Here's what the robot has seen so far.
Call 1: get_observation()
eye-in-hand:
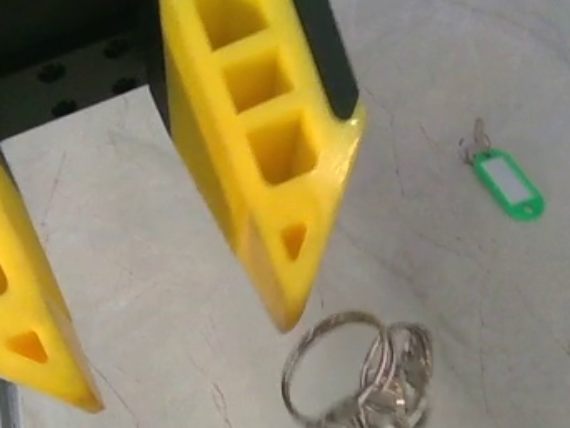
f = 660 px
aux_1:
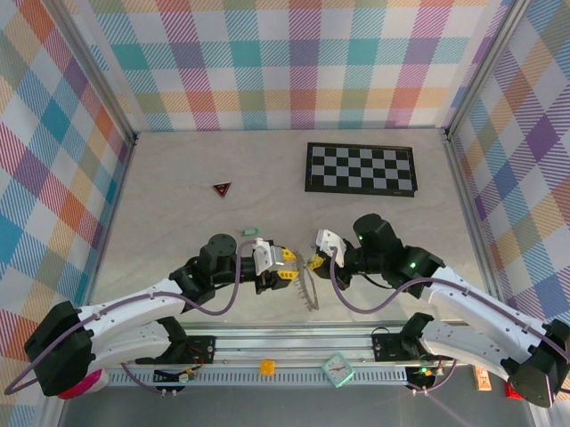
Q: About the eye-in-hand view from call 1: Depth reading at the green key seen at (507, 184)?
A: 37.1 centimeters
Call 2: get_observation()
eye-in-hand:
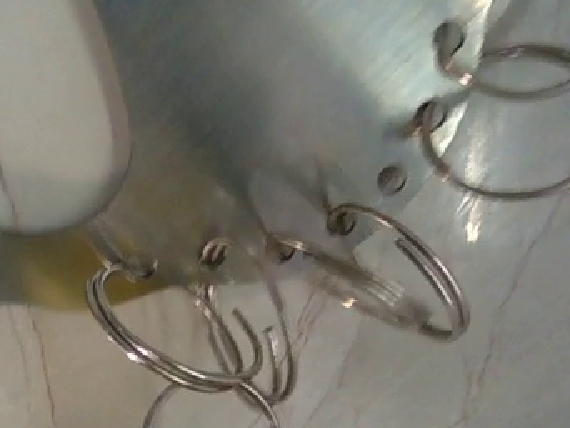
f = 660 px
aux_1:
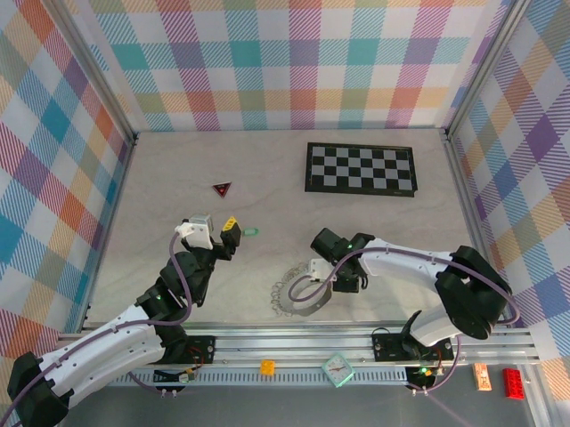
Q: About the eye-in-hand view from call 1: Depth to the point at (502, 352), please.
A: 31.4 centimeters
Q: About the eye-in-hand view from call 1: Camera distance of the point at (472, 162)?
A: 38.1 centimeters
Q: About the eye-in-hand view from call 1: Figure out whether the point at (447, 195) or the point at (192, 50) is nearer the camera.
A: the point at (192, 50)
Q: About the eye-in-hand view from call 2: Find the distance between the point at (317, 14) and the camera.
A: 8.5 centimeters
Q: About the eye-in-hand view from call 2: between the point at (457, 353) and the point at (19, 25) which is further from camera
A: the point at (457, 353)
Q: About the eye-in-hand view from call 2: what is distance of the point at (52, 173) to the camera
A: 8.2 centimeters
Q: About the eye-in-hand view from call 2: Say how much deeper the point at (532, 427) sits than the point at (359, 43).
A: 3.4 centimeters
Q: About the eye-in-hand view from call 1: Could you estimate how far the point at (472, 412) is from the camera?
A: 29.6 centimeters
